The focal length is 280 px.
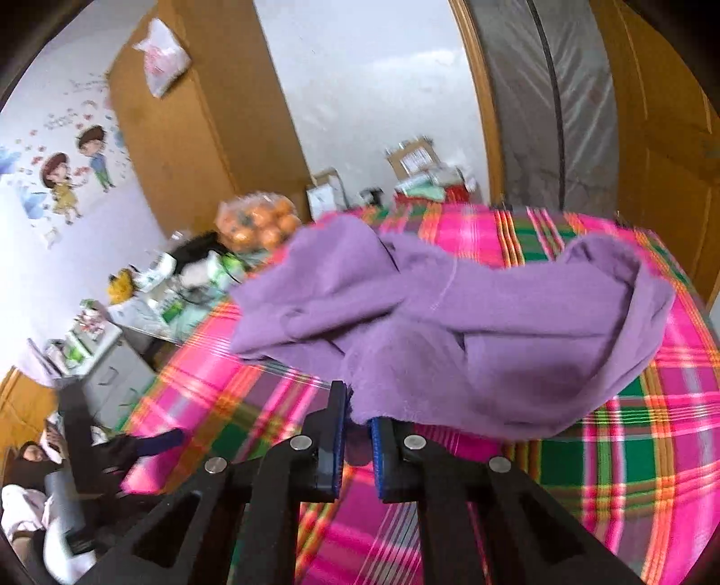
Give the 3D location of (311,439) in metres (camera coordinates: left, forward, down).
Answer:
(0.015, 0.080, 0.039)

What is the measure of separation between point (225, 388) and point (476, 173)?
1.315m

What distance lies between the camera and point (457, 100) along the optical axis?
89.1cm

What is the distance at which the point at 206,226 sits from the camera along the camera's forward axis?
3.754 ft

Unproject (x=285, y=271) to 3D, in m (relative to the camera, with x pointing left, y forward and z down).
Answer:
(0.088, 0.324, -0.053)

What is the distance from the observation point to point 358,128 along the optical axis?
3.752 feet

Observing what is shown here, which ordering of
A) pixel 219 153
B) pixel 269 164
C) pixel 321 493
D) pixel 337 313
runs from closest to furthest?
1. pixel 321 493
2. pixel 337 313
3. pixel 219 153
4. pixel 269 164

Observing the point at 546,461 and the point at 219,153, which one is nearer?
the point at 546,461

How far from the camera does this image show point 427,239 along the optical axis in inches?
16.06

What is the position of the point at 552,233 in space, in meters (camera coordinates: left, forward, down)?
(-0.307, 0.344, -0.129)

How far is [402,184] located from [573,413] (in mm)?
1139

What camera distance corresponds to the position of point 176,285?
792 millimetres

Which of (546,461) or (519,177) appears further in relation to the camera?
(519,177)

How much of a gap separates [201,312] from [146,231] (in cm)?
112.4

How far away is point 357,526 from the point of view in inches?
5.59

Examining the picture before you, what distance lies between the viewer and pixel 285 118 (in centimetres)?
114.7

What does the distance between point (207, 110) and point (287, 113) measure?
0.542 m

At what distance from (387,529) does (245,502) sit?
0.121 m

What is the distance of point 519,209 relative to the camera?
430 millimetres

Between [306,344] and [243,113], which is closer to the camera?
[306,344]

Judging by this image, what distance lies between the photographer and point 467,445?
166mm

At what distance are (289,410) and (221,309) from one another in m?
0.258

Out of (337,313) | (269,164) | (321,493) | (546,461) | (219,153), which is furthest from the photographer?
(269,164)
